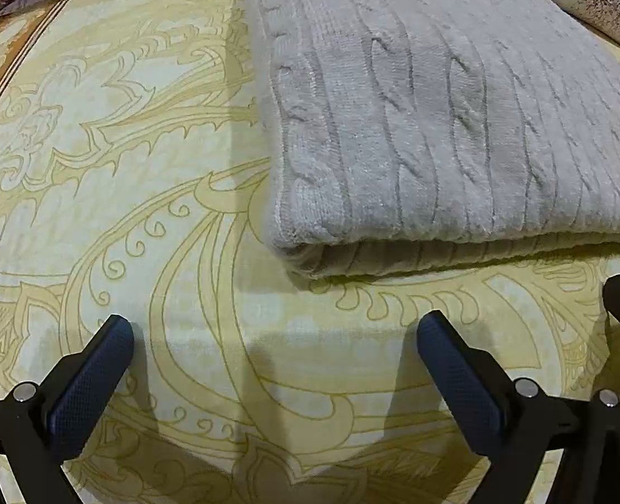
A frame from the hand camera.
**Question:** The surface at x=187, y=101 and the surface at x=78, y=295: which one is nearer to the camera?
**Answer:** When the surface at x=187, y=101 and the surface at x=78, y=295 are compared by distance to the camera, the closer is the surface at x=78, y=295.

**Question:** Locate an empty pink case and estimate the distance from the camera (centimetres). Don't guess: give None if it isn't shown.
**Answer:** None

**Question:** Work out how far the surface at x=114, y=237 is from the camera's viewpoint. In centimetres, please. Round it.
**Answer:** The distance between the lens and the surface at x=114, y=237 is 11 centimetres.

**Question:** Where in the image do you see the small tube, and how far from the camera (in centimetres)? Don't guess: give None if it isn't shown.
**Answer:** None

